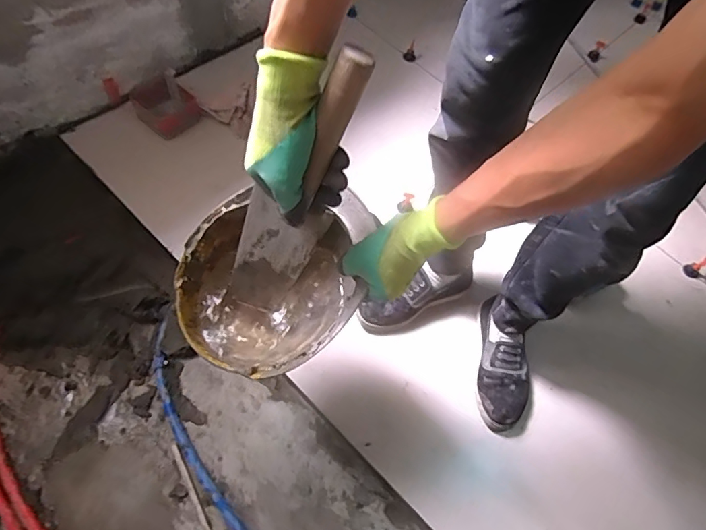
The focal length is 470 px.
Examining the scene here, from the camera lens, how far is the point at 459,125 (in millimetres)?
584

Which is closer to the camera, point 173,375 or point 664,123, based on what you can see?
point 664,123

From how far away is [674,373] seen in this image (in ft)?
2.804

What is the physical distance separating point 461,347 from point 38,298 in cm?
76.0

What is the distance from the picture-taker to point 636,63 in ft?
0.940

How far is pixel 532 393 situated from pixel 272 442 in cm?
46.3

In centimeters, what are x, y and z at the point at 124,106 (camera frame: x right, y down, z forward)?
(-48.0, -33.1, 103.3)

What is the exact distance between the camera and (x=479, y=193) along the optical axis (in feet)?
1.310

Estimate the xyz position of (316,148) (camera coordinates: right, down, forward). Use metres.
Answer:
(-0.032, -0.103, 0.429)

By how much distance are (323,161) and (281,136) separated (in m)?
0.048

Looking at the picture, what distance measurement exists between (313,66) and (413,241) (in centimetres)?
17.9

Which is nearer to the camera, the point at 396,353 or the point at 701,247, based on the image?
the point at 396,353

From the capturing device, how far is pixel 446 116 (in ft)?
1.969

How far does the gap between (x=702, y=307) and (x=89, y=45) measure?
1.314 metres

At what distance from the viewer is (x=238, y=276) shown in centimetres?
61.5

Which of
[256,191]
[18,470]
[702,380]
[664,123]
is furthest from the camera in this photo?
[702,380]

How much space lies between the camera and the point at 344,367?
33.22 inches

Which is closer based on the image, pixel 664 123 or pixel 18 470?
pixel 664 123

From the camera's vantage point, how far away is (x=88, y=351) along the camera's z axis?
2.697ft

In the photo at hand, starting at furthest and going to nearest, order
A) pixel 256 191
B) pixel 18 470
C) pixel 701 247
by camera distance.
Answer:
pixel 701 247, pixel 18 470, pixel 256 191

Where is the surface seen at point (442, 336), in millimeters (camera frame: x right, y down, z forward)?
(169, 135, 866)

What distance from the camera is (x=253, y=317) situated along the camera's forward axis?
611 mm

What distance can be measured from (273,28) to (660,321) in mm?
906
